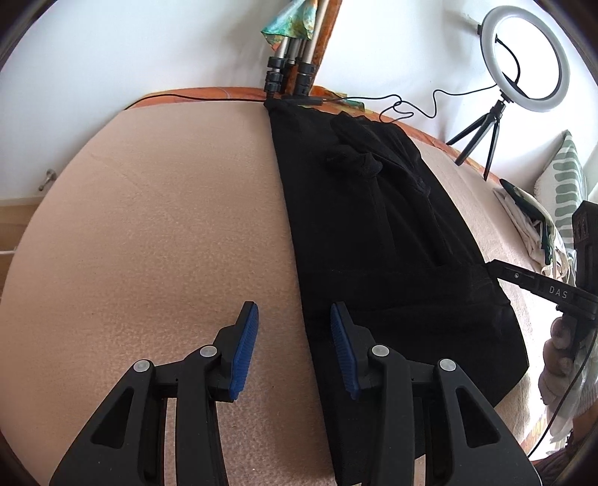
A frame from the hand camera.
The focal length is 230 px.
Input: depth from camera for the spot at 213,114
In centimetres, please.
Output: 26
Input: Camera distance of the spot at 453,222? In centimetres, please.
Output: 22
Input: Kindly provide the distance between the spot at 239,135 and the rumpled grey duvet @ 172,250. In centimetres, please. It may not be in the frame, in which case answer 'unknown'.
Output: unknown
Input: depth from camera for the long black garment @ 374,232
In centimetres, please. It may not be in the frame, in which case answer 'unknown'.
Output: 17
